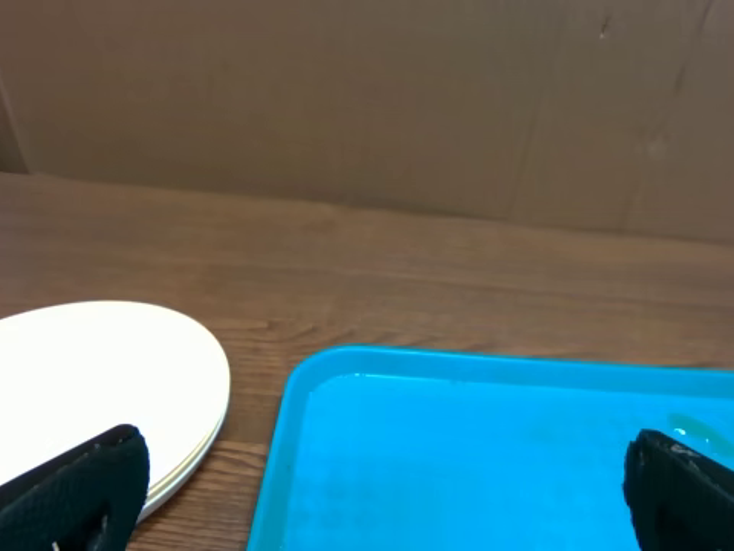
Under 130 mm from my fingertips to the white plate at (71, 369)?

no

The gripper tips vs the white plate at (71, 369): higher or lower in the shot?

lower

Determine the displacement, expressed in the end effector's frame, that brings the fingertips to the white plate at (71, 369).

left 209 mm, down 126 mm, forward 194 mm

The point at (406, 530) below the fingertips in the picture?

yes

